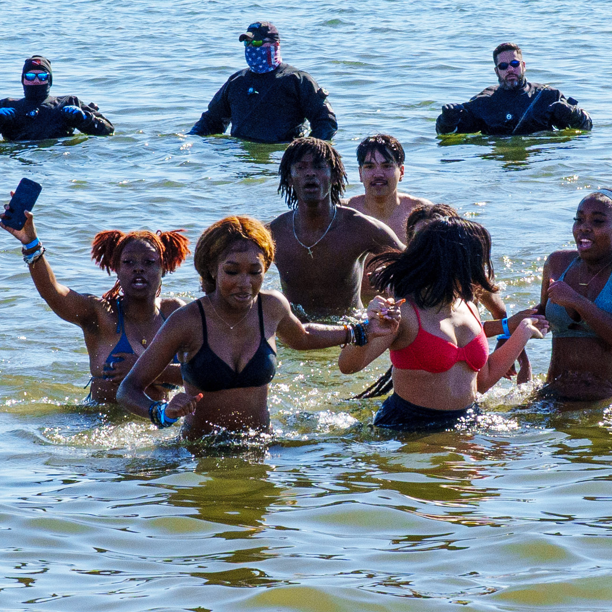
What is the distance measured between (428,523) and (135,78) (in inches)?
1089

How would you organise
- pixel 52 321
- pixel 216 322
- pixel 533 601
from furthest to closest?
pixel 52 321
pixel 216 322
pixel 533 601

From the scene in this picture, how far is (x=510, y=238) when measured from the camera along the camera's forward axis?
67.4 ft

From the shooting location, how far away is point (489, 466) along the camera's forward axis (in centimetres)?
1099

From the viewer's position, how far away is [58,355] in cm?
1606

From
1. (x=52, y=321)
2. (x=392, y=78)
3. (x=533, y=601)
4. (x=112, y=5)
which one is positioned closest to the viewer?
(x=533, y=601)

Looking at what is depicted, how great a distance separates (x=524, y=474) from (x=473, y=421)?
115 centimetres

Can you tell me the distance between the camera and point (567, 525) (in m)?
9.41

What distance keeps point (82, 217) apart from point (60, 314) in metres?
9.85

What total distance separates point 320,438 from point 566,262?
168 centimetres

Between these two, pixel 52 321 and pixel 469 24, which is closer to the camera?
pixel 52 321

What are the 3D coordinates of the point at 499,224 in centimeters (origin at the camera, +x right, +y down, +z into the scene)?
(179, -75, 2144)

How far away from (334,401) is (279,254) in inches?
93.8

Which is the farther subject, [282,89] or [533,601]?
[282,89]

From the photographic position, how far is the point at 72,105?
2818 centimetres

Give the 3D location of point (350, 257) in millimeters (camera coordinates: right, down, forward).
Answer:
(307, -333, 15917)

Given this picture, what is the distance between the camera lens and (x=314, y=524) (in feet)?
31.6

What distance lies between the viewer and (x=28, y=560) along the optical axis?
902 cm

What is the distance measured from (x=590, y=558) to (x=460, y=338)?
274cm

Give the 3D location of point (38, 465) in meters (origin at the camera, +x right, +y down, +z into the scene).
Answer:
(-1.32, 0.78, 11.50)

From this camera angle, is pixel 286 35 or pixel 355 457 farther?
pixel 286 35

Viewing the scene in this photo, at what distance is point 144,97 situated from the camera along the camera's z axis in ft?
111

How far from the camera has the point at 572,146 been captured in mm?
27094
